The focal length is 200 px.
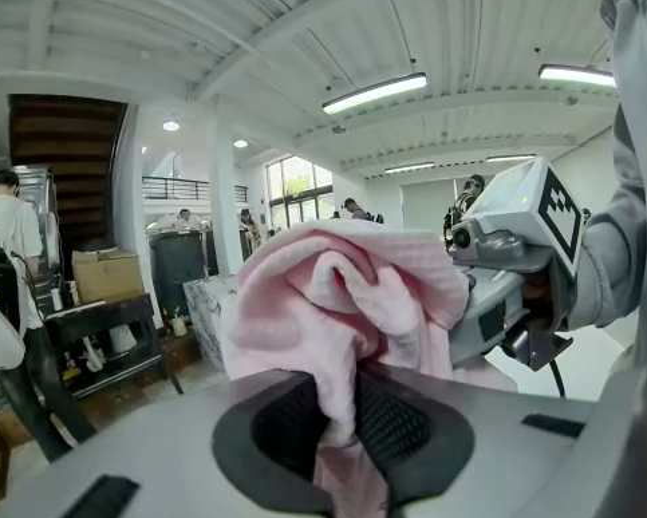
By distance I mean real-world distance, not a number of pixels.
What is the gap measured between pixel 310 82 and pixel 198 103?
1269 millimetres

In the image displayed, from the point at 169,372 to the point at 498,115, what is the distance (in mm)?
5234

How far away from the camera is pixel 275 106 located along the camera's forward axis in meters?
2.335

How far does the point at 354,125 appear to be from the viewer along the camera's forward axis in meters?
2.754

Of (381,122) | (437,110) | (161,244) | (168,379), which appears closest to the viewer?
(168,379)

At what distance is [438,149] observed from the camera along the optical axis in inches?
145.86

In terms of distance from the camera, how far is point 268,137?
8.994 ft

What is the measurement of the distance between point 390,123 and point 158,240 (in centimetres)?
369.0

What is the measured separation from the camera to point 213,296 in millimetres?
1539

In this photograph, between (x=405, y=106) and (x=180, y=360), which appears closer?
(x=180, y=360)

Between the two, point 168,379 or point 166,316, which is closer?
point 168,379

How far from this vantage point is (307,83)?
1.944 m

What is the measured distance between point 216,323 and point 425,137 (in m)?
4.523

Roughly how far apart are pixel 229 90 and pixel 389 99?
6.713 ft

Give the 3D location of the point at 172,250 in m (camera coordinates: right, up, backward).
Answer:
(-1.596, 0.090, -1.871)

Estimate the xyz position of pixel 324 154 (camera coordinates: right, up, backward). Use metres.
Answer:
(0.013, 2.302, -4.167)

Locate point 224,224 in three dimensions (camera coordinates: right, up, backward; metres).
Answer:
(-1.097, 0.387, -2.114)

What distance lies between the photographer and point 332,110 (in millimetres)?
2063

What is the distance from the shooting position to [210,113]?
6.176 ft

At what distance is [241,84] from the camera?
1803mm

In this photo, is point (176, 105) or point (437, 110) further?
point (437, 110)

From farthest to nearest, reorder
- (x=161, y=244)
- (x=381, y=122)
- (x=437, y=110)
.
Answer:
(x=381, y=122), (x=437, y=110), (x=161, y=244)

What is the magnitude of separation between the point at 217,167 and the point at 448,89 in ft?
9.939
